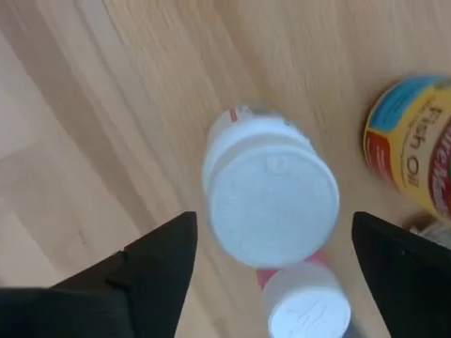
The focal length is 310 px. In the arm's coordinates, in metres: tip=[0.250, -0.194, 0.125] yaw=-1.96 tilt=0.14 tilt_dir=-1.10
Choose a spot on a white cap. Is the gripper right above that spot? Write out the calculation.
White cap: pixel (306, 305)
Spot straight below the gripper: (279, 223)
Error right in the picture ~ 0.016 m
Error up in the picture ~ -0.044 m
Picture right, in the arm's axes = (cos(yaw), sin(yaw)) = (cos(-1.96), sin(-1.96)) = (-0.379, -0.925)
Picture up, in the arm's axes = (-sin(yaw), cos(yaw)) = (0.925, -0.379)
Move = error right * picture right + error up * picture up = 0.016 * (-0.379, -0.925) + (-0.044) * (0.925, -0.379) = (-0.047, 0.002) m
New position = tip + move = (0.250, -0.194) + (-0.047, 0.002) = (0.203, -0.192) m
Distance to move = sqrt((-0.047)**2 + 0.002**2) = 0.047 m
Lined up (within 0.02 m)? 0.047 >= 0.02, so no
